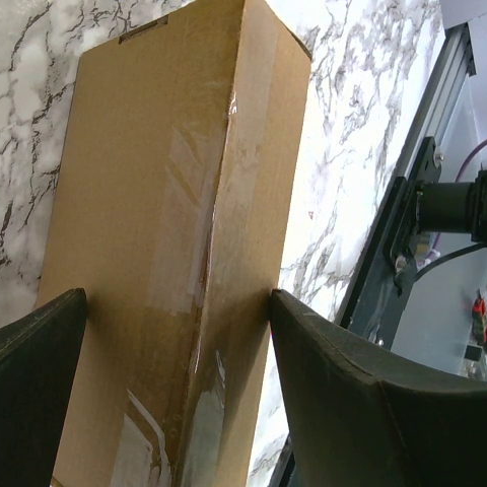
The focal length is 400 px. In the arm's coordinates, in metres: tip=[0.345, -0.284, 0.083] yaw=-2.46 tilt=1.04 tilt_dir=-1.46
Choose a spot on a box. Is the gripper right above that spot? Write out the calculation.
Box: at (167, 227)
Spot straight below the gripper: (175, 298)
Gap right in the picture: about -0.017 m
Gap up in the picture: about 0.027 m
Picture right, in the arm's axes = (cos(yaw), sin(yaw)) = (cos(-2.46), sin(-2.46)) = (-0.777, -0.630)
Picture up, in the arm's axes = (-sin(yaw), cos(yaw)) = (0.630, -0.777)
Move = gap right * picture right + gap up * picture up = -0.017 * (-0.777, -0.630) + 0.027 * (0.630, -0.777) = (0.030, -0.010) m
Goal = tip + move = (0.345, -0.284) + (0.030, -0.010) = (0.375, -0.294) m
Length of the move = sqrt(0.030^2 + (-0.010)^2) = 0.032 m
Lined up (within 0.02 m)? 0.032 >= 0.02, so no
